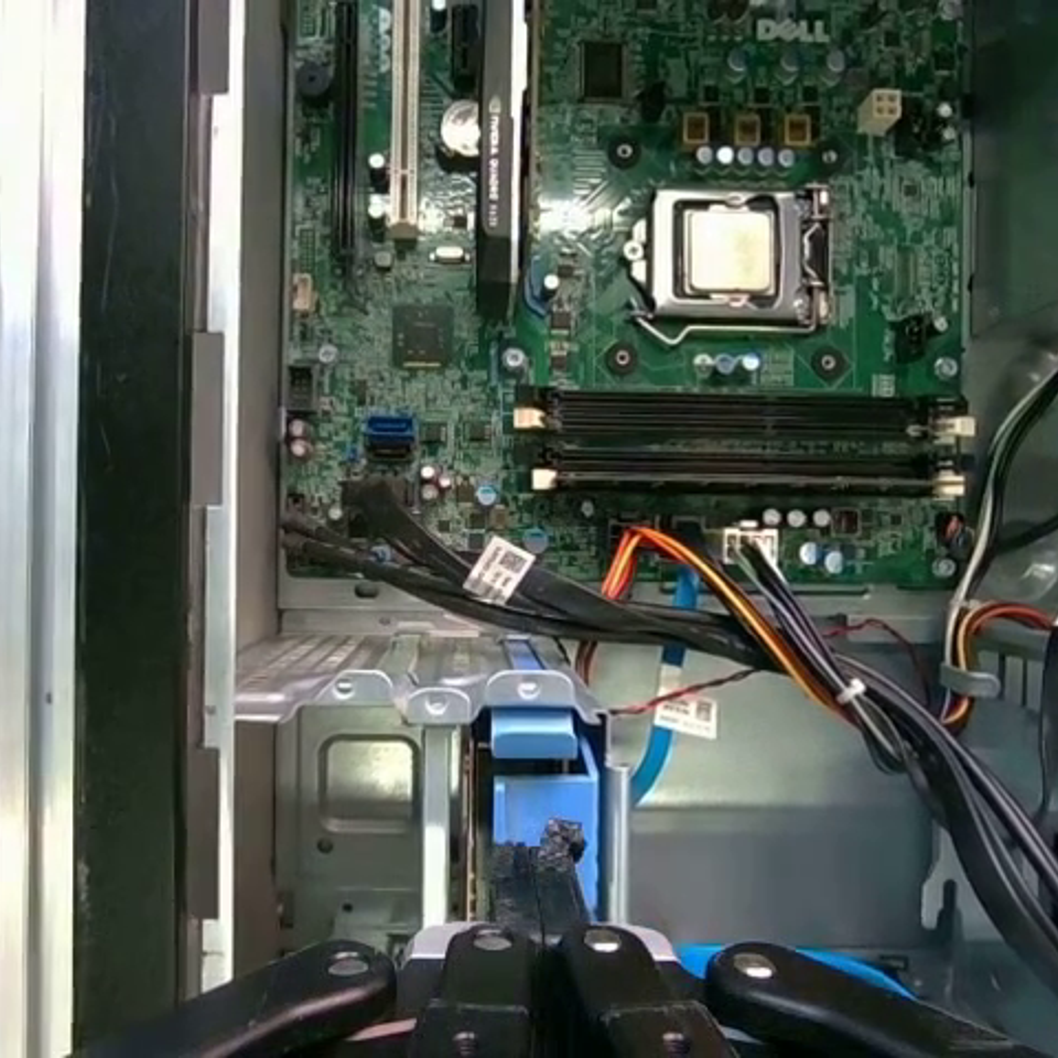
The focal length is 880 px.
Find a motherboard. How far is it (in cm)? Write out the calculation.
Location: (627, 252)
Opposite edges: (289, 294), (962, 294)
Apparent size = 962 - 289 = 673 px
True size ≈ 24.4 cm
Distance = focal length × true size / apparent size = 880 × 24.4 / 673 = 31.9 cm
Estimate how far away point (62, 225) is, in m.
0.327
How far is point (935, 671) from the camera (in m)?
0.321
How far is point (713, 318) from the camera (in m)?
0.311
